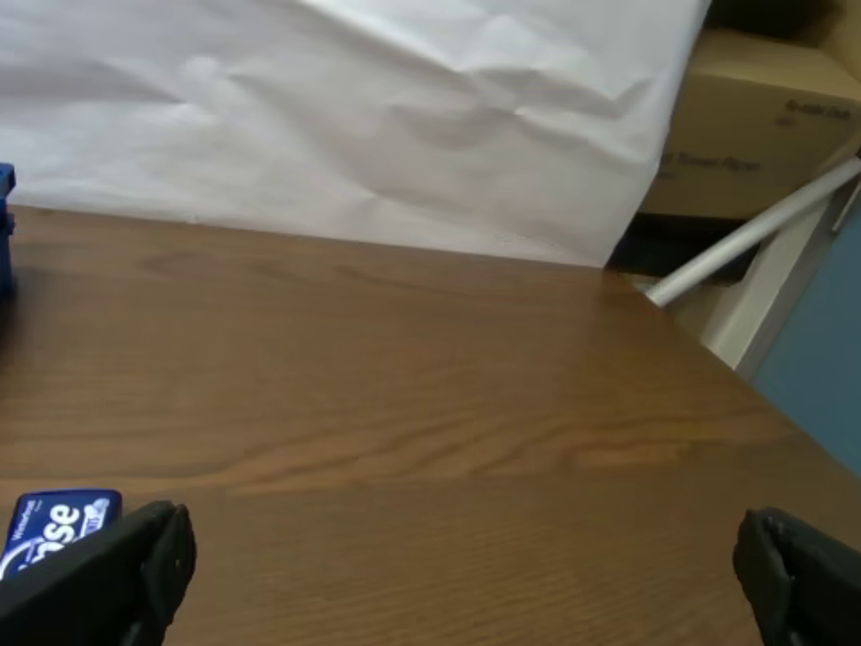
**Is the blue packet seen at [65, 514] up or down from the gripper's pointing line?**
In gripper coordinates, the vertical direction toward the blue packet seen at [65, 514] is down.

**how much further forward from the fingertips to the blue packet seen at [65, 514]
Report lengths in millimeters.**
About 105 millimeters.

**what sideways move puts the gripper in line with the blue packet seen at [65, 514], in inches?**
Roughly 6.9 inches to the left for the blue packet seen at [65, 514].

